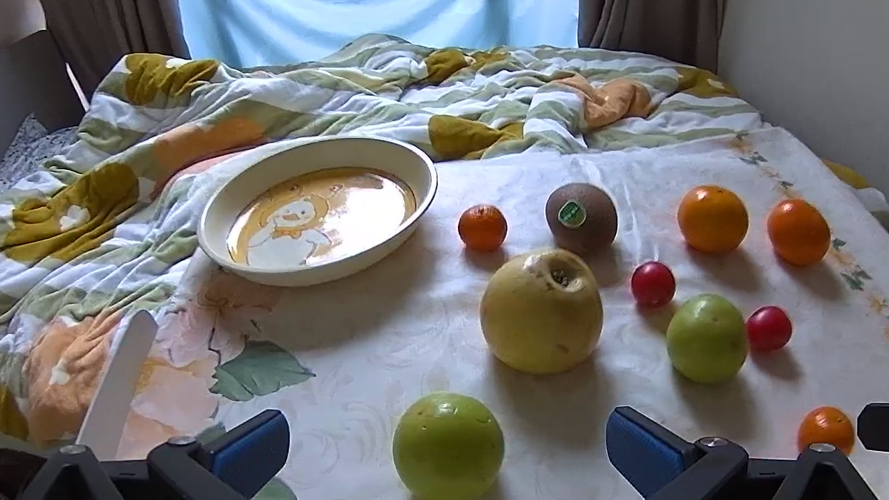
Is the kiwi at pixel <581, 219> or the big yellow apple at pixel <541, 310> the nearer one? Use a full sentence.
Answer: Depth-wise, of the kiwi at pixel <581, 219> and the big yellow apple at pixel <541, 310>, the nearer is the big yellow apple.
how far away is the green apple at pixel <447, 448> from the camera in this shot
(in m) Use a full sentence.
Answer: The green apple at pixel <447, 448> appears at a camera distance of 0.205 metres.
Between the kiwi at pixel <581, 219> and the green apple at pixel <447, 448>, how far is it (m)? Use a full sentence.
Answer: distance from the green apple at pixel <447, 448> to the kiwi at pixel <581, 219> is roughly 0.195 metres
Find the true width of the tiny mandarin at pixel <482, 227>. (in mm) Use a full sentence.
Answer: The tiny mandarin at pixel <482, 227> has a width of 36 millimetres.
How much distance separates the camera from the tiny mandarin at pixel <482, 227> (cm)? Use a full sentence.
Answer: The depth of the tiny mandarin at pixel <482, 227> is 34.7 centimetres.
